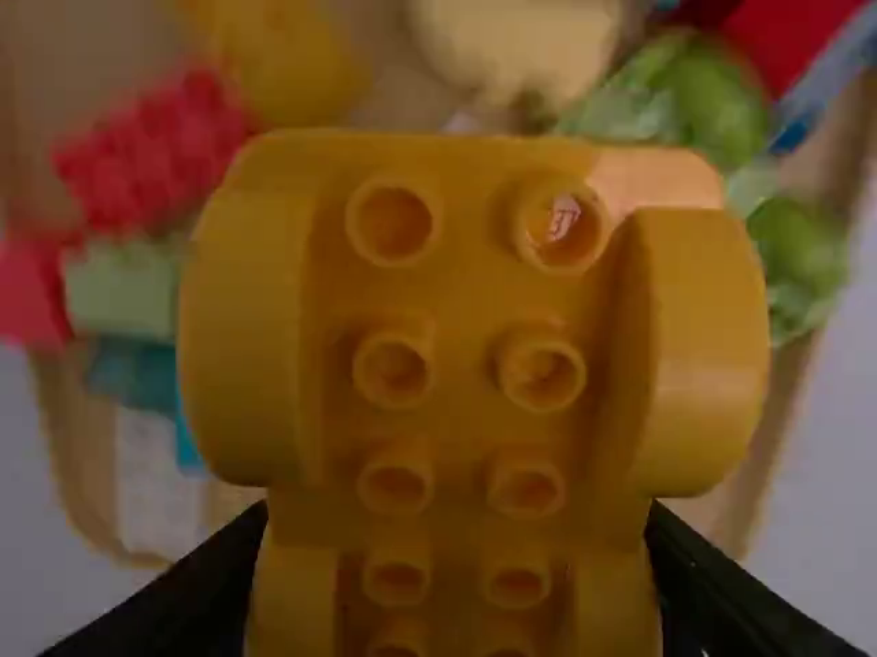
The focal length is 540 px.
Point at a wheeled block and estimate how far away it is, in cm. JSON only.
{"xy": [465, 322], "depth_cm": 5.7}
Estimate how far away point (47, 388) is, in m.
0.203
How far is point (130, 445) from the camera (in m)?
0.209
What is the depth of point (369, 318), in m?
0.057
